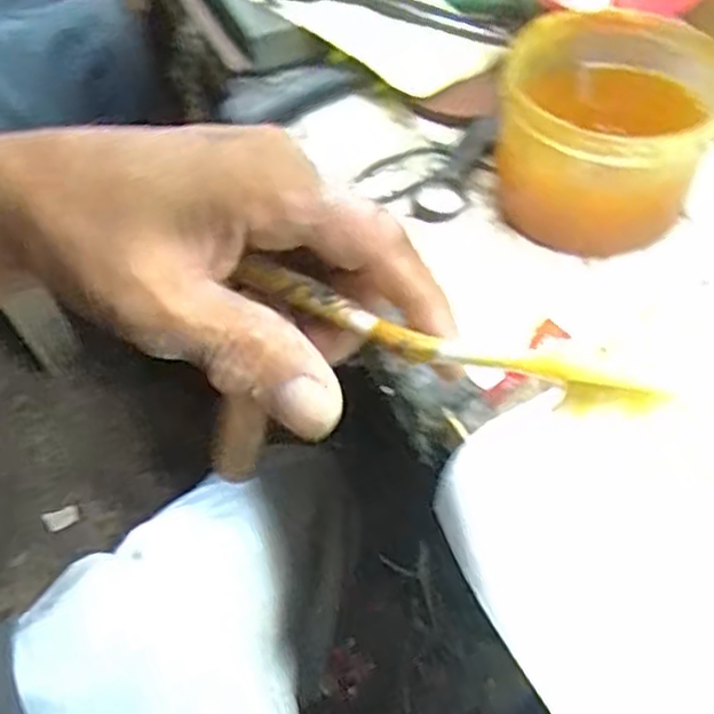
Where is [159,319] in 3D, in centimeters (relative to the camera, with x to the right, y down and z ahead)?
(-5.6, -1.1, 22.8)

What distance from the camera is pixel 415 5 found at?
0.570 metres

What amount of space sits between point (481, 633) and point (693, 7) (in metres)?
0.752

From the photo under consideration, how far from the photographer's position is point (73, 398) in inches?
51.30

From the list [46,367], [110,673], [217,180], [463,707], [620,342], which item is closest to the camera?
[217,180]

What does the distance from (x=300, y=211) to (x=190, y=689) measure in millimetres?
334

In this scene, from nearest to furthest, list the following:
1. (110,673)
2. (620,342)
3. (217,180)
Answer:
(217,180) → (620,342) → (110,673)

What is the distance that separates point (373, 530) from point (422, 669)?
0.179m

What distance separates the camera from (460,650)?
3.217 feet

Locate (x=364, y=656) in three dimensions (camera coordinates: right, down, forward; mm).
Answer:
(9, 372, 988)

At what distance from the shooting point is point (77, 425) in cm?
129.8

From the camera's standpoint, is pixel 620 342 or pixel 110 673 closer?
pixel 620 342

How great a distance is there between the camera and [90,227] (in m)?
0.232

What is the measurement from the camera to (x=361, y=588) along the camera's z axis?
3.321ft

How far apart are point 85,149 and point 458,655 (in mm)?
879

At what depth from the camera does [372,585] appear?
101.2cm

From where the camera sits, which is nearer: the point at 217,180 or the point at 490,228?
the point at 217,180

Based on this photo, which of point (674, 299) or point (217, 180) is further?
point (674, 299)

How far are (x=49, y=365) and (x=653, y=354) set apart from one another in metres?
1.112

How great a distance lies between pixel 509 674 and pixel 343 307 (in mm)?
837

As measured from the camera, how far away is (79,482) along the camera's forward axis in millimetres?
1281

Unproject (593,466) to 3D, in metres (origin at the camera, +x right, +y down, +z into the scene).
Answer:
(0.117, 0.054, 0.391)

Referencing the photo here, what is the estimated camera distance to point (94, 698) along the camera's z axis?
44.4cm
